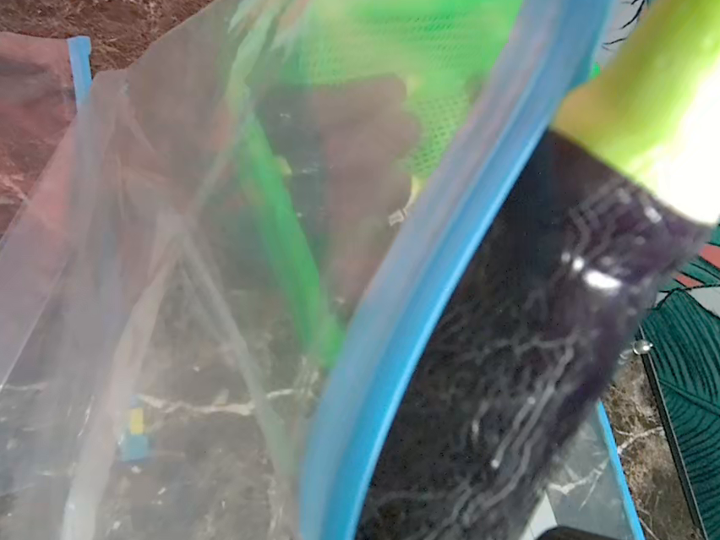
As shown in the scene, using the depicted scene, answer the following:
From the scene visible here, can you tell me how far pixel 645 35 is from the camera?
0.252 feet

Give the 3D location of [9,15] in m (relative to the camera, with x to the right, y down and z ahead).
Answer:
(-0.235, -0.159, 0.367)

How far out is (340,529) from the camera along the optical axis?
0.08 m

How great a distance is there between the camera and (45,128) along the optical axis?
0.36m

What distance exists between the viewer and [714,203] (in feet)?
0.26

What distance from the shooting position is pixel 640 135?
7.6 centimetres

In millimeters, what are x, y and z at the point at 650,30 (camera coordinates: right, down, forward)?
(38, -30, 77)

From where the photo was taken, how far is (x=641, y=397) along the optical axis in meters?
0.59

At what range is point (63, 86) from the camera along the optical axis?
1.221ft

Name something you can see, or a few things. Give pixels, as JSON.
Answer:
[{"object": "clear zip-top bag", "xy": [149, 301]}]

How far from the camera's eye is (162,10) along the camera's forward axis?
0.43 m
